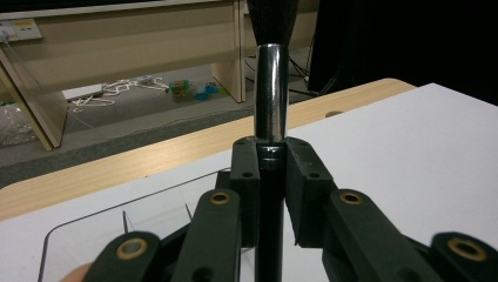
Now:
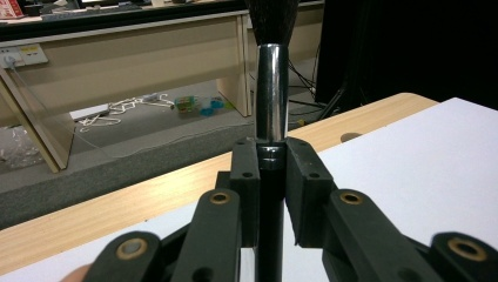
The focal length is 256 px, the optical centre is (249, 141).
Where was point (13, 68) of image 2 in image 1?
[7, 43]
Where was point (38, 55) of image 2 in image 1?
[32, 31]
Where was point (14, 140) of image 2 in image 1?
[6, 117]
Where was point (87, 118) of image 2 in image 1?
[80, 98]
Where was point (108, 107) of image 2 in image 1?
[102, 88]
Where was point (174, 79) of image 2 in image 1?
[169, 61]
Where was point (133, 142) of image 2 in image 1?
[127, 124]
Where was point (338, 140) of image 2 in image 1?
[323, 116]
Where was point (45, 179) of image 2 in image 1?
[38, 156]
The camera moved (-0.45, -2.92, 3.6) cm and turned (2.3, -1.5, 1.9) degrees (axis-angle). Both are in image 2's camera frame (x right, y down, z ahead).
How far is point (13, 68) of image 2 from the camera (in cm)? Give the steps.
In image 1: (7, 43)
Lens distortion: small
Without the rotation = (7, 43) rotated by (-2.3, 1.5, -1.9) degrees = (20, 64)
Shift in x = 20 - 13 = 7 px, too small to triangulate
Depth by eye ≈ 112.3 cm
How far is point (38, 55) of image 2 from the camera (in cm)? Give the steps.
In image 1: (32, 31)
Lens distortion: small
Without the rotation = (32, 31) rotated by (-2.3, 1.5, -1.9) degrees = (43, 52)
Shift in x = 43 - 38 = 5 px, too small to triangulate
Depth by eye ≈ 113.4 cm
